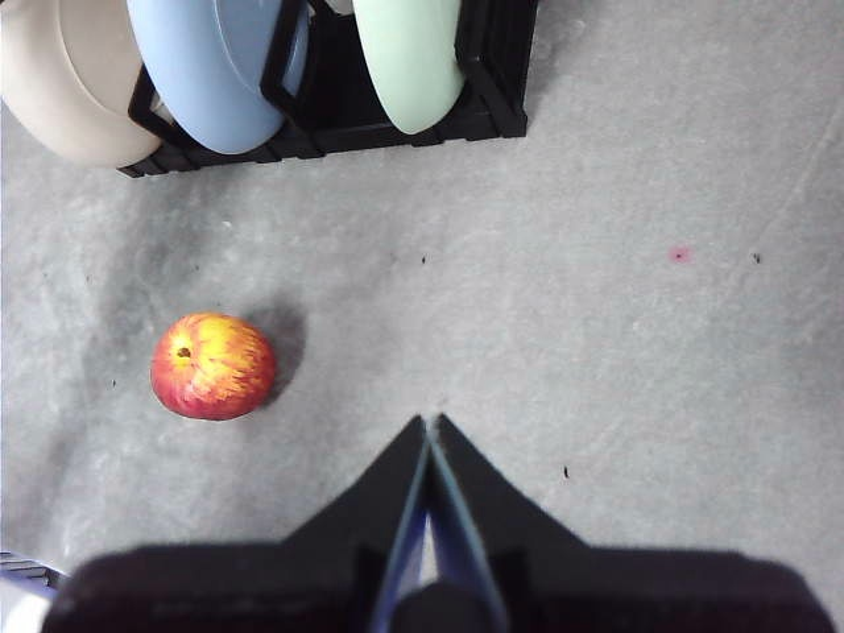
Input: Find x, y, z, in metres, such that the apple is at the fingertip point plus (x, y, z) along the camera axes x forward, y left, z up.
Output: [0.244, 0.139, -0.011]
